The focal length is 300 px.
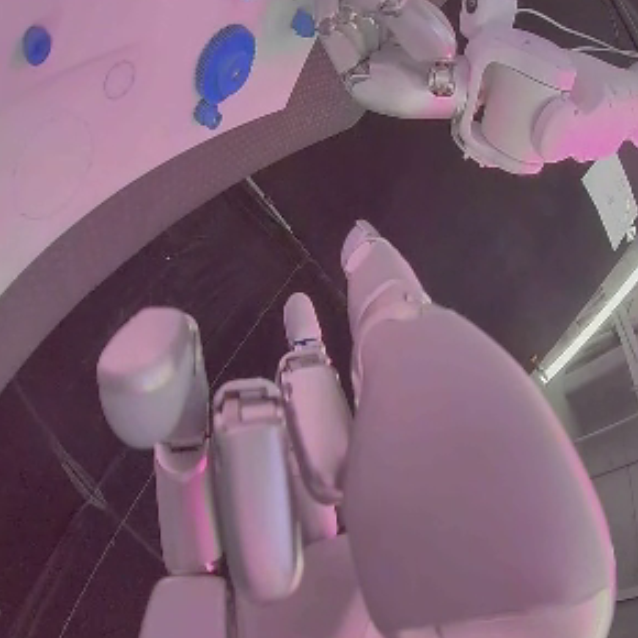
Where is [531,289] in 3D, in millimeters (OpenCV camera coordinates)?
(810, -110, 949)

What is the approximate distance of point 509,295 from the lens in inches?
38.54

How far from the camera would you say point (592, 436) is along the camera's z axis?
1910 millimetres

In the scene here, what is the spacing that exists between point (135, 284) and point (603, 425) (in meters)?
3.386

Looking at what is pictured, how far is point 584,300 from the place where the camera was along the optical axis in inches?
35.02

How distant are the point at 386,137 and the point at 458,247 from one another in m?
0.405

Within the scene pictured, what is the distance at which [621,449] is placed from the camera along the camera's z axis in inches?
64.90

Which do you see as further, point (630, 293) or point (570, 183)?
point (630, 293)

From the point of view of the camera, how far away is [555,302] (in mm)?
935

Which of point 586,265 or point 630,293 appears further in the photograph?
point 630,293

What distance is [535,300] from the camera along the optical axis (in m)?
0.955

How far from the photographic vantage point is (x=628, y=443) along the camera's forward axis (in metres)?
1.595

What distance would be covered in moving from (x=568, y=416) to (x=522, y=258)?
202.9 cm

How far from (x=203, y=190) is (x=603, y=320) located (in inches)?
108.84

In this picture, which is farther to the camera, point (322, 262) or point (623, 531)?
point (623, 531)

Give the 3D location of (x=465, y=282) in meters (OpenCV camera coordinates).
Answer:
(0.536, -0.117, 1.007)

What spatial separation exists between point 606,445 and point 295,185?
123.86 inches

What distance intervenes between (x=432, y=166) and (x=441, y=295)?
0.384 meters

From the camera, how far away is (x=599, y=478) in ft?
5.983

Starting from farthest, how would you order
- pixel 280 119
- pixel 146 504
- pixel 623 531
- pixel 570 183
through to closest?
pixel 623 531 > pixel 570 183 > pixel 146 504 > pixel 280 119

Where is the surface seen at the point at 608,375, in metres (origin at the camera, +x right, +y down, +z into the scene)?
(2.575, 0.359, 1.795)

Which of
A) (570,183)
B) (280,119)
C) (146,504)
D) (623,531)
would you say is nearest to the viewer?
(280,119)

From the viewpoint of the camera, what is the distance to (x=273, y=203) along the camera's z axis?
41.96 inches
